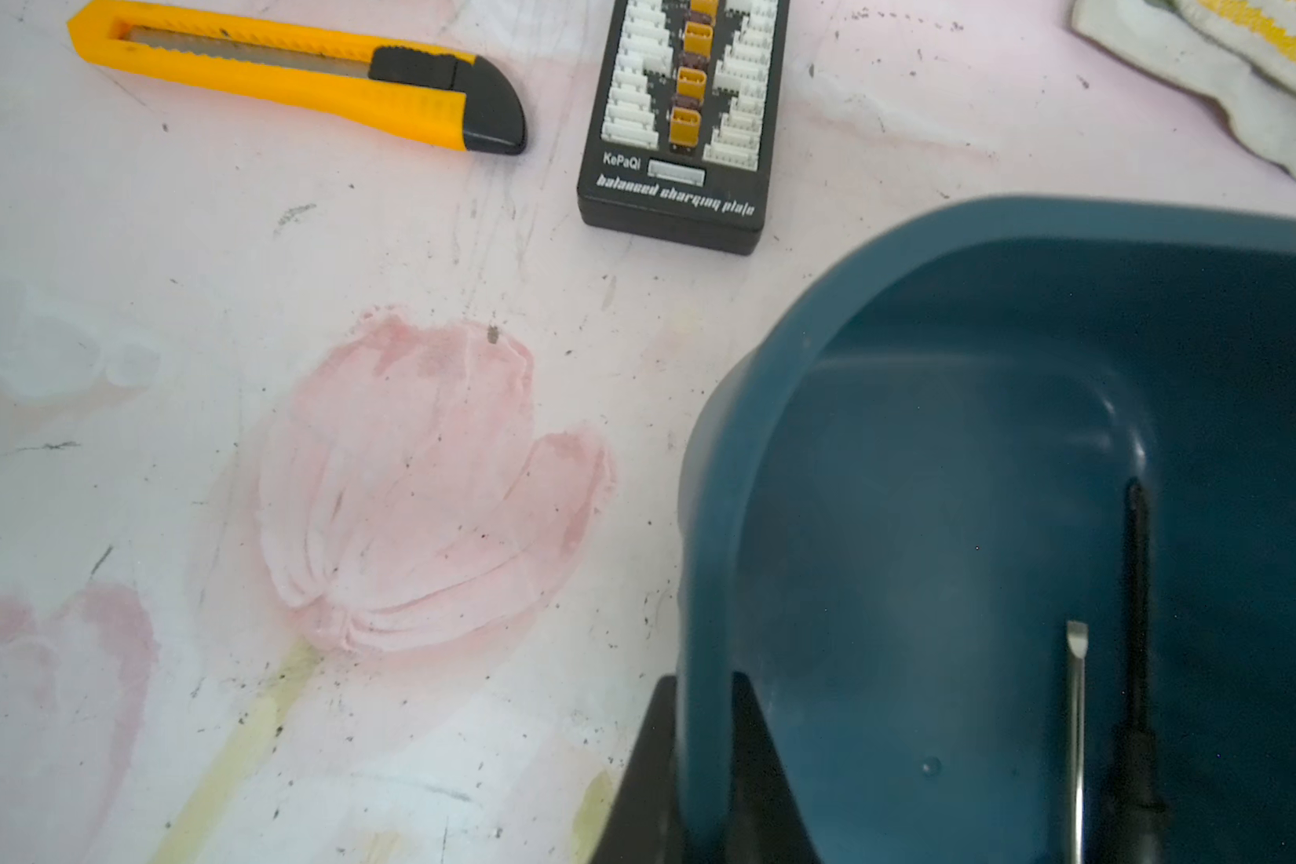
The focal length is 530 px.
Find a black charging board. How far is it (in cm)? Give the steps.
Location: (657, 188)
Edge pixels: (599, 80), (777, 102)
Size in the image = sqrt((777 - 599)^2 + (102 - 80)^2) = 179 px
Real size ≈ 6.6 cm
Depth = focal length * real size / size in the image = 530 * 6.6 / 179 = 19.5 cm
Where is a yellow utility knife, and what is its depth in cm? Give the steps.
Location: (432, 93)
Edge pixels: (292, 104), (310, 28)
Size in the image = sqrt((310 - 292)^2 + (104 - 28)^2) = 78 px
Real size ≈ 2.8 cm
Depth = focal length * real size / size in the image = 530 * 2.8 / 78 = 19.0 cm
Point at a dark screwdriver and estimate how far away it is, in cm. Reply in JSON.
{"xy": [1133, 839], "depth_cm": 15.7}
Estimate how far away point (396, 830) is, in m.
0.15
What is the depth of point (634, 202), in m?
0.18
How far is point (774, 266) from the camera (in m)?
0.20
